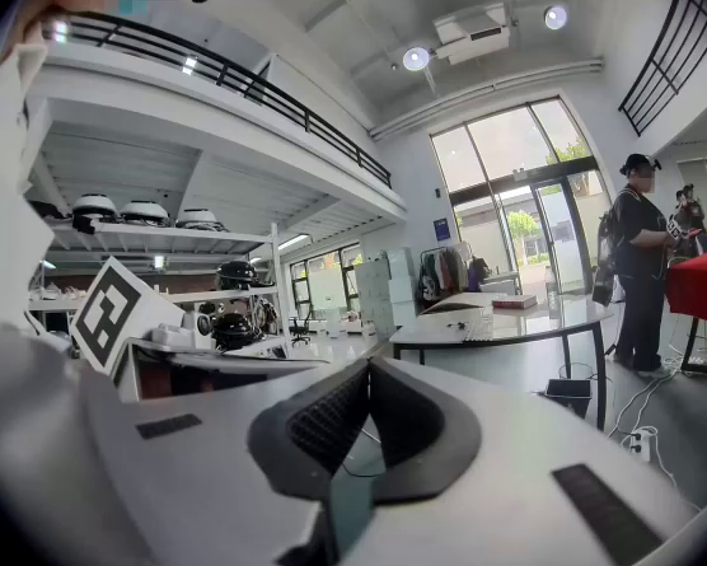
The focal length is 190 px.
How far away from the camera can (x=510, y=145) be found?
111.70 inches

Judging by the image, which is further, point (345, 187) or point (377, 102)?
point (377, 102)

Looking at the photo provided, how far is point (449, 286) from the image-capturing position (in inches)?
132.01

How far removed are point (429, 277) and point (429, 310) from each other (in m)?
0.93

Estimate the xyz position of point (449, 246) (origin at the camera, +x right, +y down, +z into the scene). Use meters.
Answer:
(1.905, -0.714, 3.492)

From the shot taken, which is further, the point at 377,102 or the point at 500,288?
the point at 377,102

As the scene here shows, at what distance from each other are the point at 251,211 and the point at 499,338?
374.3cm

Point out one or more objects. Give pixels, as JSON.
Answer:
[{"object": "person", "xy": [640, 261]}]

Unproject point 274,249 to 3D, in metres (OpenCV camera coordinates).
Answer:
(-0.690, -0.277, 1.592)

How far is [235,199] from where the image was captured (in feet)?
8.46

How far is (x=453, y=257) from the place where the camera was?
10.960ft

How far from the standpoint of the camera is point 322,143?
6.726ft

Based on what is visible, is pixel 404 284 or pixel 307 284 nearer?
pixel 404 284

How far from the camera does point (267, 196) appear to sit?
272.7 centimetres

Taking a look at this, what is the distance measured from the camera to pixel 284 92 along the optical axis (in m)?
1.87

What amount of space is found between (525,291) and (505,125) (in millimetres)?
3861

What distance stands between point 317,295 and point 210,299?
16.897 feet

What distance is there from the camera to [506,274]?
301.8cm
